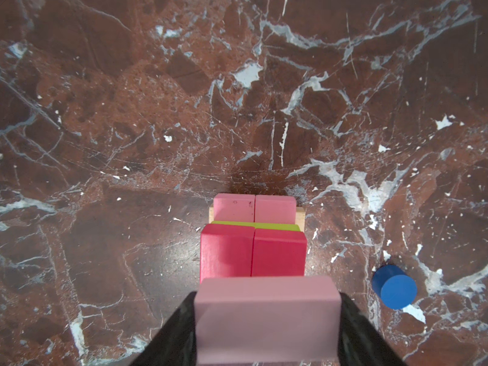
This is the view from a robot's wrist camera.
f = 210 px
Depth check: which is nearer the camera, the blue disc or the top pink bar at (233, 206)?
top pink bar
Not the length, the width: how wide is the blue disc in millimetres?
30
